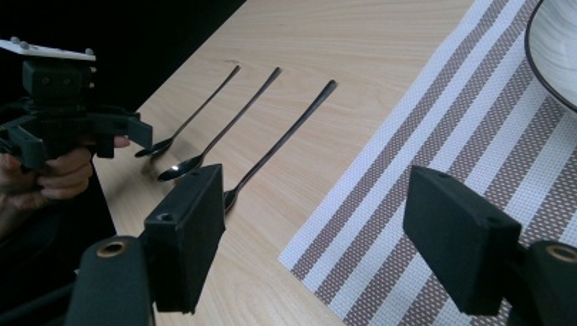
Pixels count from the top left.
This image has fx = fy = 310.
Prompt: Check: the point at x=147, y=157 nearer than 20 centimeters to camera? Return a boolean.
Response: False

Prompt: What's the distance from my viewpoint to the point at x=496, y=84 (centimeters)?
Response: 19.4

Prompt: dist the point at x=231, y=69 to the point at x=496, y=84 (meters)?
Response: 0.343

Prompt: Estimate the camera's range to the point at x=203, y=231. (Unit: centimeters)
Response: 8.1

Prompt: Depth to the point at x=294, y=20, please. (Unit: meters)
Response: 0.433

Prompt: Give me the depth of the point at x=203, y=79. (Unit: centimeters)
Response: 48.6

